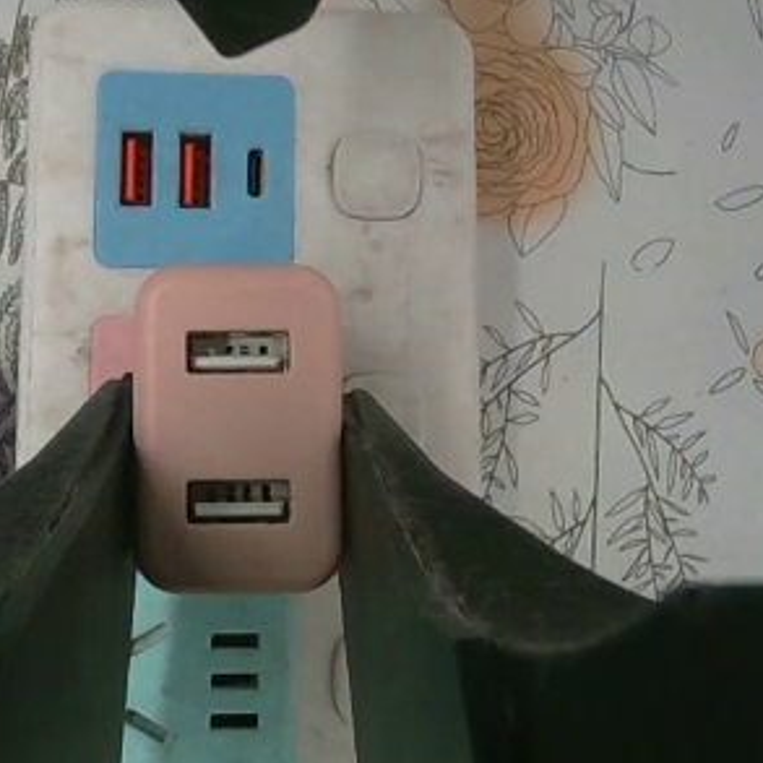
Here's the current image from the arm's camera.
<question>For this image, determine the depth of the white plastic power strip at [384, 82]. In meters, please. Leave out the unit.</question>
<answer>0.18</answer>
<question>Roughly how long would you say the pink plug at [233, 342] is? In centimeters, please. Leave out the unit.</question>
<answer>4</answer>
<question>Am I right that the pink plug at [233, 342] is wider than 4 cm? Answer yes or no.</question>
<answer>No</answer>
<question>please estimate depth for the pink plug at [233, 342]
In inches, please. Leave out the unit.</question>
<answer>5</answer>
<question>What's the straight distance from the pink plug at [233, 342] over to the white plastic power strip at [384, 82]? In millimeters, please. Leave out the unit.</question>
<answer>74</answer>
